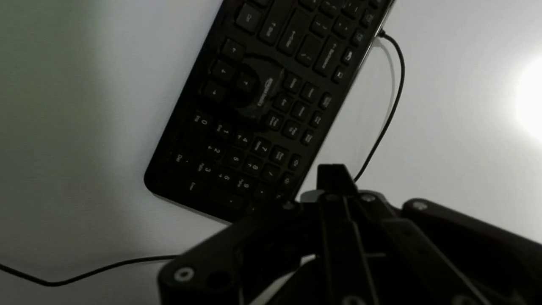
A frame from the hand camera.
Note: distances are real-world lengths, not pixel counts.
The spot at (x=51, y=190) is how far from the spot at (x=271, y=119)? No need to be exact.
About 195 millimeters.
farther from camera: the spot at (x=460, y=280) or the spot at (x=157, y=105)?
The spot at (x=157, y=105).
does the camera sit more than 600 millimeters from the spot at (x=51, y=190)
Return a boolean.
False
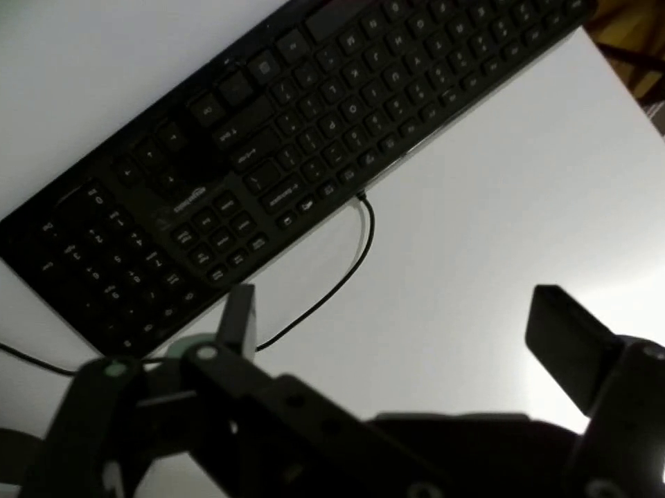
The spot at (x=172, y=474) is how far from the spot at (x=465, y=151)? No need to be exact.
About 382 millimeters.
farther from camera: the spot at (x=172, y=474) or the spot at (x=255, y=270)?
The spot at (x=172, y=474).
does the camera sit more than 200 millimeters from the spot at (x=336, y=382)
Return a boolean.
True
